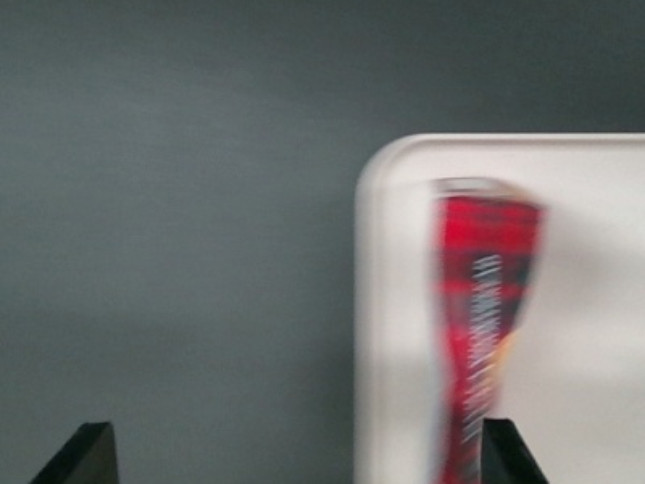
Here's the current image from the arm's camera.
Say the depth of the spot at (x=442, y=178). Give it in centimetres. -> 32.7cm
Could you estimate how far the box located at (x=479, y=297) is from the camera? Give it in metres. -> 0.254m
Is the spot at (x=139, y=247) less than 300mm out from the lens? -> Nope
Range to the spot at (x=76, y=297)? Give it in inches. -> 14.3in
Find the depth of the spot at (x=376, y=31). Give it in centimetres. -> 32.5cm
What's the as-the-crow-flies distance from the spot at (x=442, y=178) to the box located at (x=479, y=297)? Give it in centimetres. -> 9.2cm
